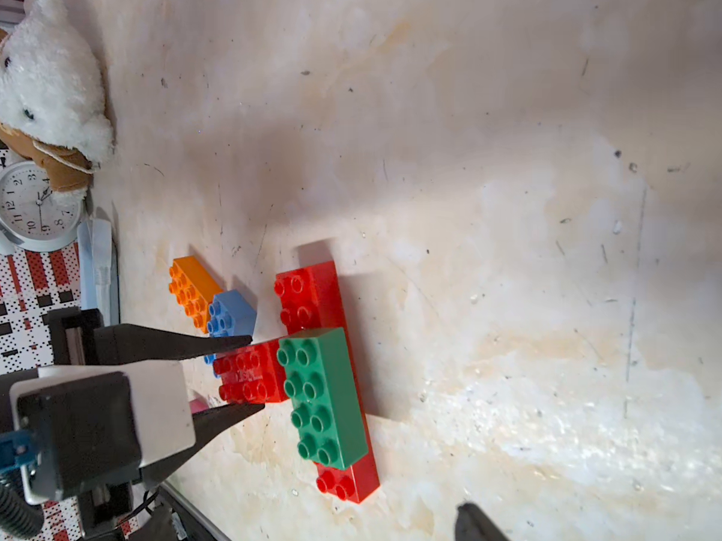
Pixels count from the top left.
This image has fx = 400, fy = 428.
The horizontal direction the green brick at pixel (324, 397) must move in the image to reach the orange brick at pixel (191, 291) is left.
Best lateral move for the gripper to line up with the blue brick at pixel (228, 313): left.
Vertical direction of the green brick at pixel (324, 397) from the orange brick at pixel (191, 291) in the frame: down
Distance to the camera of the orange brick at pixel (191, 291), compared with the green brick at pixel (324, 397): farther.
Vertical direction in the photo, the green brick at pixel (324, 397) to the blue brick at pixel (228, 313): up.
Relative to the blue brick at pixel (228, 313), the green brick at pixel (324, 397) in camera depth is closer.
